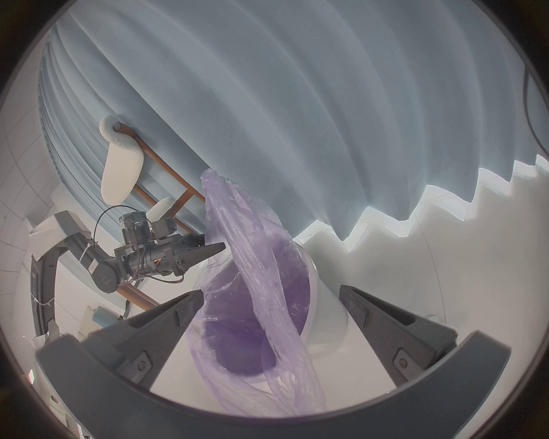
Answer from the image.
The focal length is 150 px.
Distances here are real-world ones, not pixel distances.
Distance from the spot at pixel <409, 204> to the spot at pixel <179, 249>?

I'd say 18.6 inches.

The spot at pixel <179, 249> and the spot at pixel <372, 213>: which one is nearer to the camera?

That's the spot at pixel <179, 249>.

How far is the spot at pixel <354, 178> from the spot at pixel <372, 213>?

About 6.4 inches, straight-line.

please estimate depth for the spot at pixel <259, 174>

That's 15.3 inches.

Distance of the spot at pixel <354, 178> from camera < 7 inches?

No

